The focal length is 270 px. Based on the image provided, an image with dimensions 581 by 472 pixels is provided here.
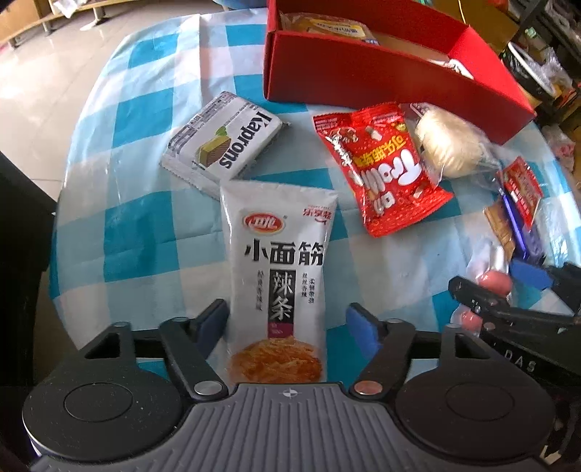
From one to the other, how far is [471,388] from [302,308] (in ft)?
0.316

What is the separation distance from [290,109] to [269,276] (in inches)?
5.59

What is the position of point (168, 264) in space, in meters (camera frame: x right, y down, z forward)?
(-0.077, 0.012, 0.160)

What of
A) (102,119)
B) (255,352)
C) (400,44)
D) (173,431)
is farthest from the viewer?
(400,44)

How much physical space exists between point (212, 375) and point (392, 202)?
16.3 cm

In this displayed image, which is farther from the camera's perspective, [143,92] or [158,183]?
[143,92]

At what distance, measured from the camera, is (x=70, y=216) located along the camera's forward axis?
0.161 meters

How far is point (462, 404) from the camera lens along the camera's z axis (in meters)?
0.047

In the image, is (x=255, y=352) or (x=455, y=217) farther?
(x=455, y=217)

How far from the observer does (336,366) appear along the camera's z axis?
0.160 m

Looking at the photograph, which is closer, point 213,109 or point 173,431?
point 173,431

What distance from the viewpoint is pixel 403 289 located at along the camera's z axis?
0.178 m

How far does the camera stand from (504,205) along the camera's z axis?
18.7 centimetres

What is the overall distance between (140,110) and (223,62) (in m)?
0.090

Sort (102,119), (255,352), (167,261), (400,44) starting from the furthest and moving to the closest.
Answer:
1. (400,44)
2. (102,119)
3. (167,261)
4. (255,352)

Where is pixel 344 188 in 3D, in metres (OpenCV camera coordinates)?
(0.039, -0.041, 0.189)

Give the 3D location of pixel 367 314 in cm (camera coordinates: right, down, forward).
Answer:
(3.6, 3.2, 12.1)

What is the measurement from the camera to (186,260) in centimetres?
16.2

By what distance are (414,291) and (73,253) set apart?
252mm

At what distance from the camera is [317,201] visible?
6.16 inches

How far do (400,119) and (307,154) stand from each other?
81 mm

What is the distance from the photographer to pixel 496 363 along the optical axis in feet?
0.192

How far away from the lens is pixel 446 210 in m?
0.197
